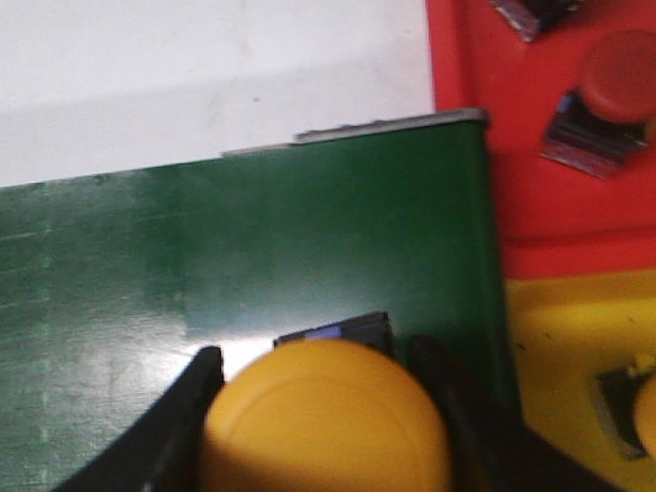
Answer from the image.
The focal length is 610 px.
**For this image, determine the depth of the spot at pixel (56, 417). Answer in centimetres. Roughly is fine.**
25

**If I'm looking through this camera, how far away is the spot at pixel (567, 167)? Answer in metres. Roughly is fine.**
0.30

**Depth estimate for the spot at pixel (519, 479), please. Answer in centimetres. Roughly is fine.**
7

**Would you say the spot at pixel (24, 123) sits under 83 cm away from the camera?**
Yep.

